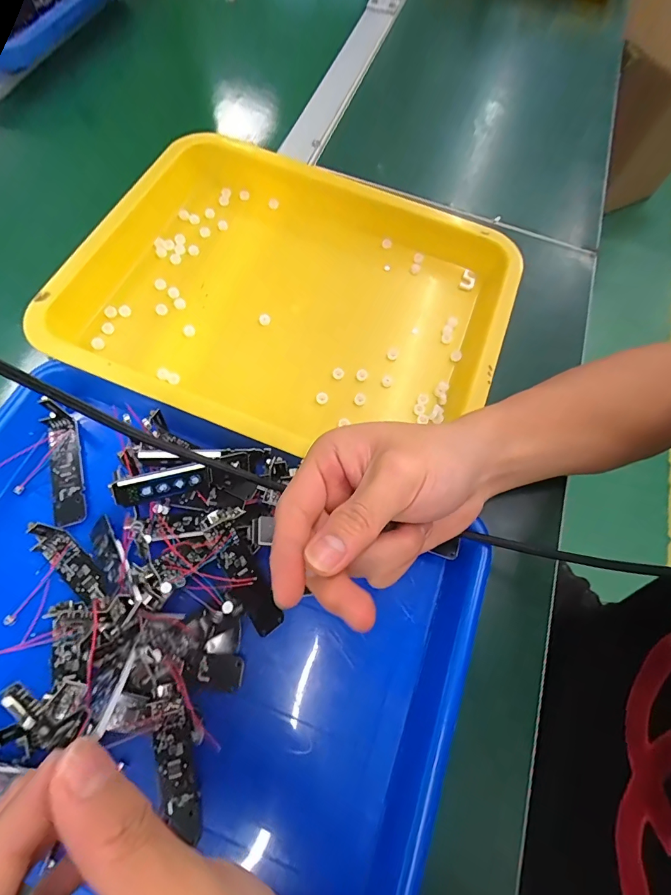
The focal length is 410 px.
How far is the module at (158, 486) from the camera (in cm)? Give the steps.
Endpoints: (112, 496), (207, 472)
True size ~ 5.8 cm
Size in the image = sqrt((207 - 112)**2 + (496 - 472)**2) = 98 px
Depth = focal length * true size / size in the image = 410 * 5.8 / 98 = 24.3 cm
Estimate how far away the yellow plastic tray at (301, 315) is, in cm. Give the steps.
Endpoints: (71, 253), (485, 404)
True size ~ 36.2 cm
Size in the image = sqrt((485 - 71)**2 + (404 - 253)**2) = 441 px
Depth = focal length * true size / size in the image = 410 * 36.2 / 441 = 33.7 cm
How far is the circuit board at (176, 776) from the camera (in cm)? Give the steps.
Endpoints: (175, 711), (191, 846)
True size ~ 7.3 cm
Size in the image = sqrt((191 - 175)**2 + (846 - 711)**2) = 136 px
Depth = focal length * true size / size in the image = 410 * 7.3 / 136 = 22.0 cm
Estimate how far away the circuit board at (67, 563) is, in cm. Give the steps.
Endpoints: (32, 522), (105, 597)
True size ~ 6.5 cm
Size in the image = sqrt((105 - 32)**2 + (597 - 522)**2) = 105 px
Depth = focal length * true size / size in the image = 410 * 6.5 / 105 = 25.4 cm
